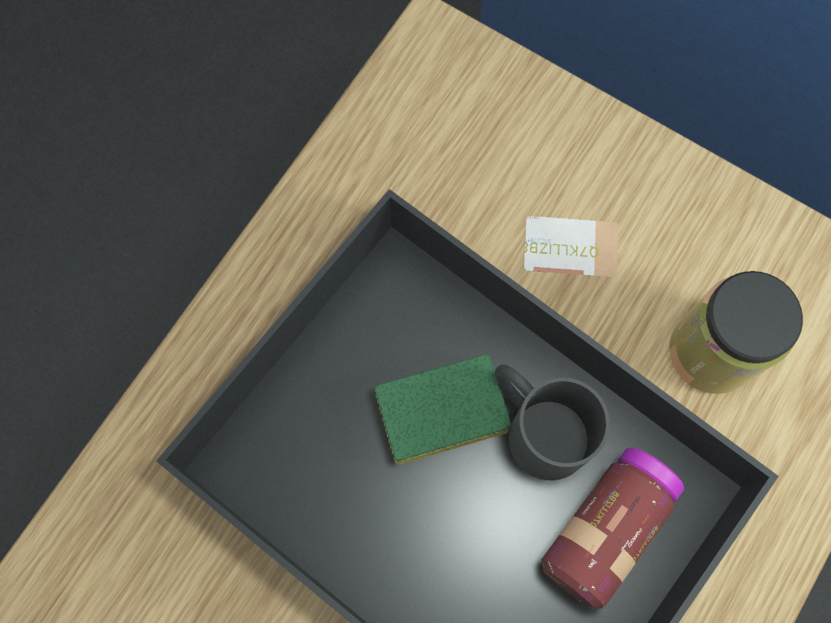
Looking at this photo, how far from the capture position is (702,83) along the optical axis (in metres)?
1.193

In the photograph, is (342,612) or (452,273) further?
(452,273)

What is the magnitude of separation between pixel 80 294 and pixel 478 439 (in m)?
0.965

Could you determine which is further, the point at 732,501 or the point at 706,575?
the point at 732,501

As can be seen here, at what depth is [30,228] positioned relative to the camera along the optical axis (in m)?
1.661

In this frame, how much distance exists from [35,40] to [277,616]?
1.273 m

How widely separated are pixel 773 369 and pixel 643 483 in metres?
0.188

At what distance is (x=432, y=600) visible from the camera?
85.9 centimetres

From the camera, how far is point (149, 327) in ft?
5.306

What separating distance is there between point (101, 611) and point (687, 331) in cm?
54.6

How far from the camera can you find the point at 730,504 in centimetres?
87.8

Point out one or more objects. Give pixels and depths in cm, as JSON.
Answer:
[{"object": "card", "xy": [571, 247], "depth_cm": 94.9}, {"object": "mug", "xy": [553, 424], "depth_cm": 89.6}]

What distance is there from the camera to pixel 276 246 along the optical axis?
3.111ft

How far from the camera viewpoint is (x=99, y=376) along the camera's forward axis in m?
1.595

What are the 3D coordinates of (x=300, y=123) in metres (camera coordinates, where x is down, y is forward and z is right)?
(-0.316, 1.716, -0.193)

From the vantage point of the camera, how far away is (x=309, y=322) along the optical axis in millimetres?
923

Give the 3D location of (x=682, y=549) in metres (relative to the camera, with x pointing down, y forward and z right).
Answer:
(0.204, 0.872, 0.229)
